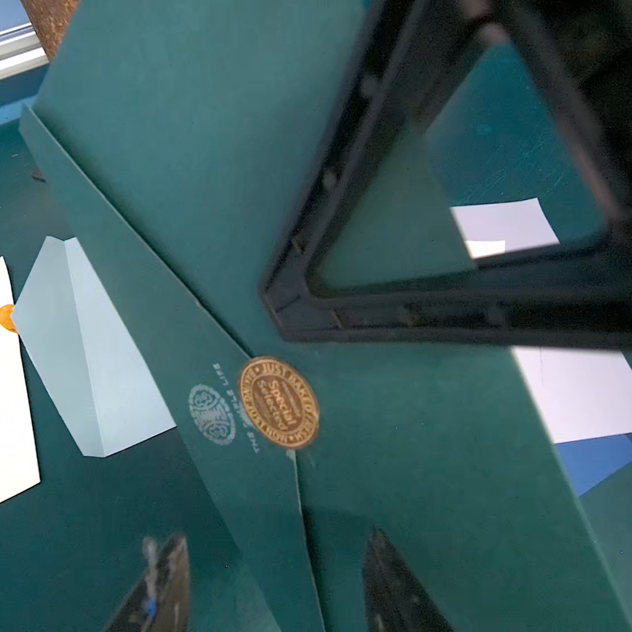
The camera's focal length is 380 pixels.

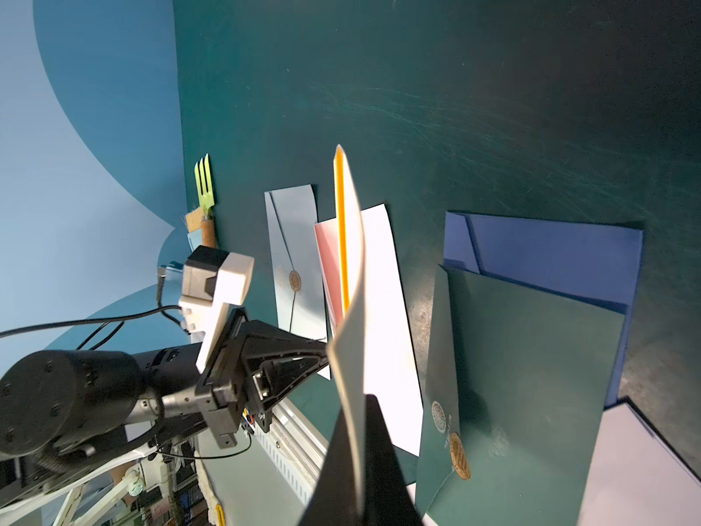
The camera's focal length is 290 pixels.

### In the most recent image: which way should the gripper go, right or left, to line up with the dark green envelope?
right

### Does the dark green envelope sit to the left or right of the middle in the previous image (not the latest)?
left

